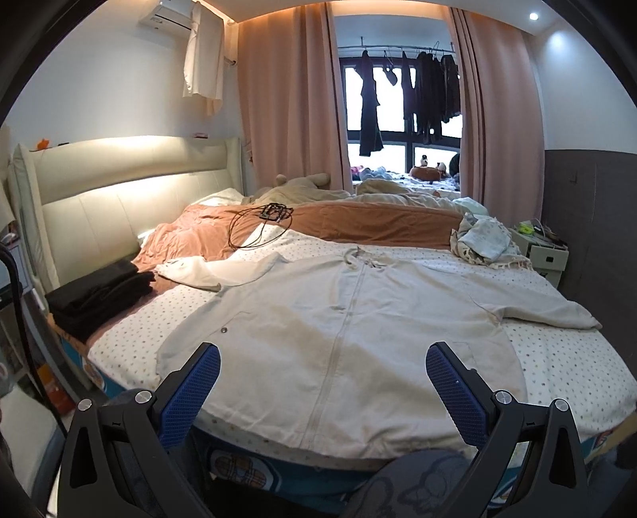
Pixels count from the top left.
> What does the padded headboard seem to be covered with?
It seems to be covered with cream leather or imitation leather.
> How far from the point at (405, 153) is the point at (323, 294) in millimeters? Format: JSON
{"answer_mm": 2435}
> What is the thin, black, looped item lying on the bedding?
A coiled cable
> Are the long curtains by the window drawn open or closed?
The curtains are drawn open.
